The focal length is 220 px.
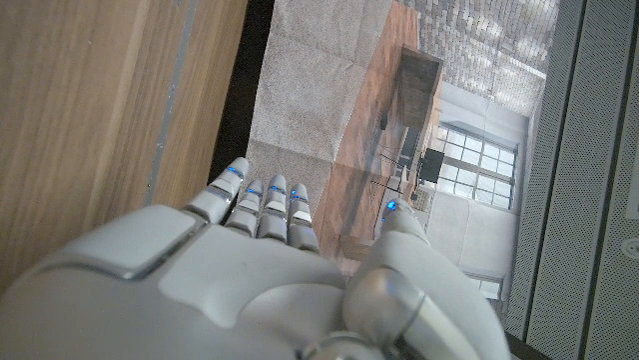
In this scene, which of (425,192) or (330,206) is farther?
(425,192)

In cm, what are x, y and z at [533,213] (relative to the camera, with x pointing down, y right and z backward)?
(13.6, 114.7, -116.1)

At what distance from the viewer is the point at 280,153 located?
0.484m

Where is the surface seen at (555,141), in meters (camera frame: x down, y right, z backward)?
(-0.206, 1.220, -1.123)

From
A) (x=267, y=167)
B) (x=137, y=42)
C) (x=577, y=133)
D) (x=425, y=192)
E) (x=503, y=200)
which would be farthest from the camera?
(x=577, y=133)

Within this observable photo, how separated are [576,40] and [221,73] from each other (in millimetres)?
1715

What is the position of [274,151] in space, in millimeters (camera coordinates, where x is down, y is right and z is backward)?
(-68, -89, -481)

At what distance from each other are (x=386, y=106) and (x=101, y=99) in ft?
1.689

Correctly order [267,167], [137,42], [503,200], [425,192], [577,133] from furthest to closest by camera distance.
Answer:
1. [577,133]
2. [503,200]
3. [425,192]
4. [267,167]
5. [137,42]

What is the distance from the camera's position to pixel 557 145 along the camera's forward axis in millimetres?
1116

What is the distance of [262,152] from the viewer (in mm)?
475

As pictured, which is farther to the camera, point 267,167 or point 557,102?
point 557,102

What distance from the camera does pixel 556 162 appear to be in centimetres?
111.0

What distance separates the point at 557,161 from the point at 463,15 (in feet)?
3.371

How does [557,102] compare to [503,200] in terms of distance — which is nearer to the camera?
[503,200]

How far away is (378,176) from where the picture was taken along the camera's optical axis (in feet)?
1.769

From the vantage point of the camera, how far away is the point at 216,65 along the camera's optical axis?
14.90 inches

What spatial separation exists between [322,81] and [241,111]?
0.637 feet

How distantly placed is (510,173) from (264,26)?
0.744 meters

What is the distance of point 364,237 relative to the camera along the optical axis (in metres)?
0.538

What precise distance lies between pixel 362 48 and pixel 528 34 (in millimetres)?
513

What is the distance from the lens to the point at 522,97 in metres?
0.629

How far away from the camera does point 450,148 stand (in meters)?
0.580
